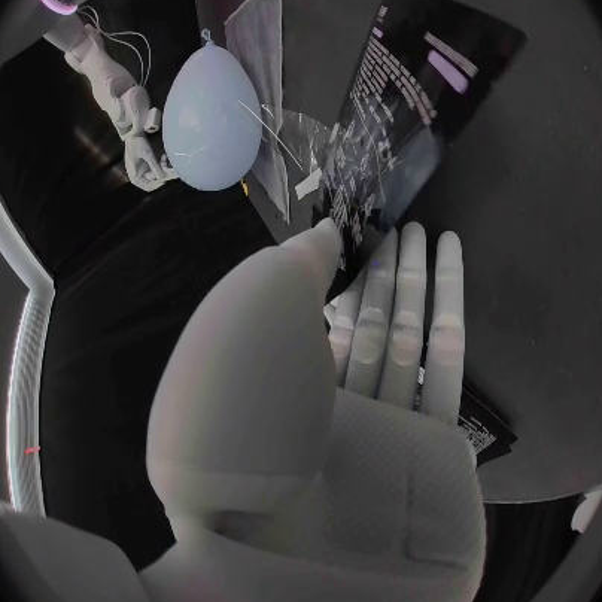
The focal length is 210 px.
Prompt: Say which is nearer to the lens: pixel <322, 66> or pixel <240, 96>.
Response: Pixel <322, 66>

Prompt: I want to know how far pixel <225, 87> is from the camera. (Unit: inches)
Response: 8.2 inches

Prompt: Depth to pixel <219, 140>, please. (Unit: inches)
Response: 9.7 inches

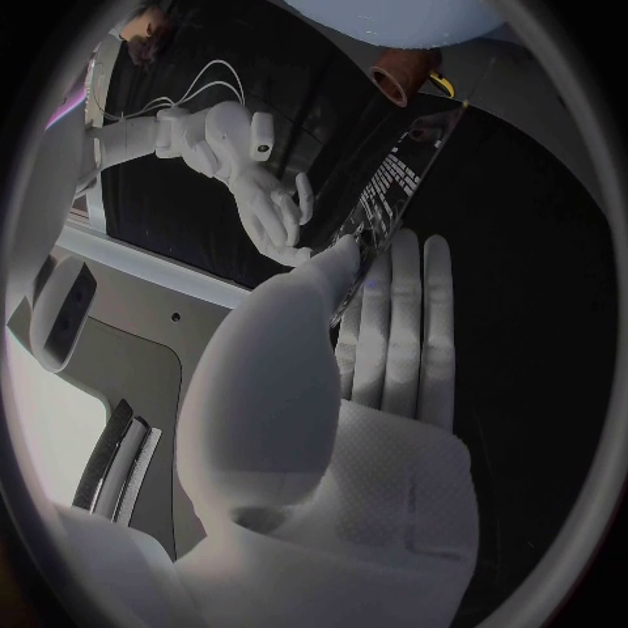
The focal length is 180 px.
Prompt: Say which is nearer to the lens: pixel <213, 213> or pixel <232, 264>.
Response: Pixel <213, 213>

Prompt: I want to know how far pixel <295, 119> is from the camera. (Unit: inches)
Response: 30.7 inches

Prompt: Depth to pixel <182, 314>, please. (Unit: inches)
Response: 47.9 inches

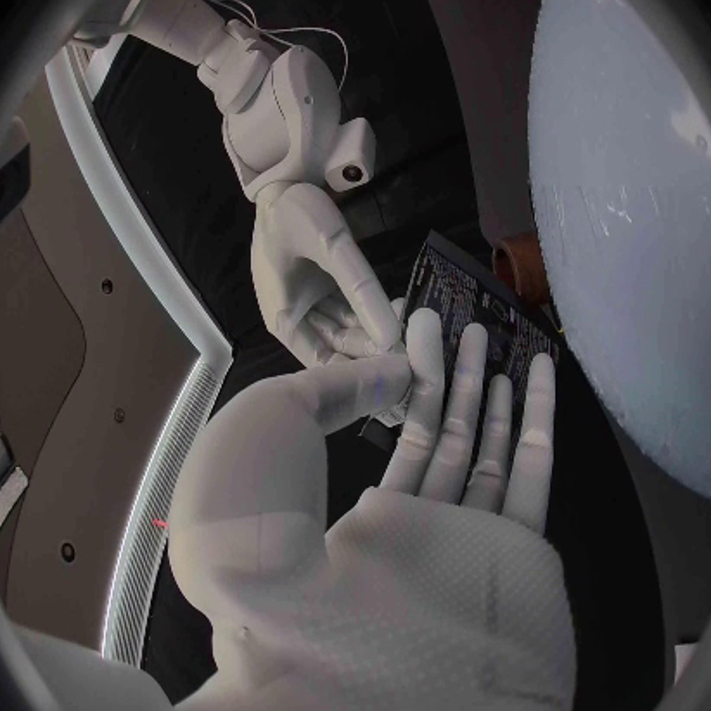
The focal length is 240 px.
Prompt: Say which is nearer to the lens: pixel <213, 213> or pixel <388, 160>.
Response: Pixel <388, 160>

Prompt: I want to know how far pixel <244, 282> is from the camera. (Unit: inches)
Response: 51.4 inches

Prompt: Depth to pixel <526, 267>, please. (Unit: inches)
Response: 9.2 inches

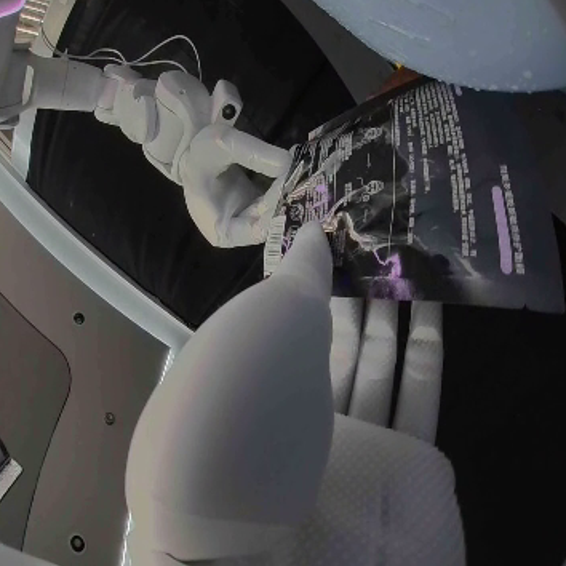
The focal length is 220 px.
Prompt: Say which is nearer to the lens: pixel <87, 312> or pixel <106, 234>.
Response: Pixel <87, 312>

Prompt: I want to know how far pixel <75, 365> is from the camera. (Unit: inches)
Response: 33.1 inches

Prompt: Depth to pixel <136, 363>, please. (Unit: inches)
Response: 46.3 inches

